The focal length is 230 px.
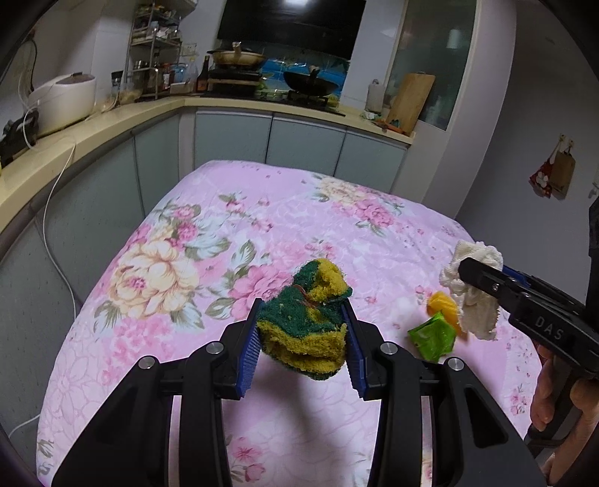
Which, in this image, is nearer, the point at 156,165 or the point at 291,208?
the point at 291,208

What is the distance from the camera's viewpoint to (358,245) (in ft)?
1.07

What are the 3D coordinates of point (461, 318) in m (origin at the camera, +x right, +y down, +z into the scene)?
(0.129, 0.055, 0.145)

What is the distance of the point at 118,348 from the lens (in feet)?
0.46

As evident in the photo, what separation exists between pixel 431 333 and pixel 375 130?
1087mm

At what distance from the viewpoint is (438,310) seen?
0.765 feet

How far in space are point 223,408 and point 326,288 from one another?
124mm

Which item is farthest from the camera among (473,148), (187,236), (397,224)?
(473,148)

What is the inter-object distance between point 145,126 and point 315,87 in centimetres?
87.2

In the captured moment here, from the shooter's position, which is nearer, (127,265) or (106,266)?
(127,265)

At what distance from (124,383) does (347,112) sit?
62.66 inches

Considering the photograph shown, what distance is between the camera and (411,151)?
106.2 centimetres

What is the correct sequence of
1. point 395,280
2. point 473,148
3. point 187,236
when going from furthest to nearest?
point 473,148
point 395,280
point 187,236

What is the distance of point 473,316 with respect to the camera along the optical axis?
0.448 feet

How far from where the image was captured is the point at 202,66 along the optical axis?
103.0 cm

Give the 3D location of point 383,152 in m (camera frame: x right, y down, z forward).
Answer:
(0.449, -0.512, 1.099)

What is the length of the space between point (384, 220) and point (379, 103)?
53.76 inches

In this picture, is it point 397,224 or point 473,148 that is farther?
point 473,148

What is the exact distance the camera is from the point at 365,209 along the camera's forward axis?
40.4 cm

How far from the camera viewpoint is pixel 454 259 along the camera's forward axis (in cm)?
16.5

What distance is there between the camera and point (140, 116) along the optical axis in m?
0.47

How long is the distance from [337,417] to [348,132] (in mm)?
1138

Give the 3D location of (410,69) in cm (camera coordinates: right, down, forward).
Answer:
(69.5, -112.2, 98.7)
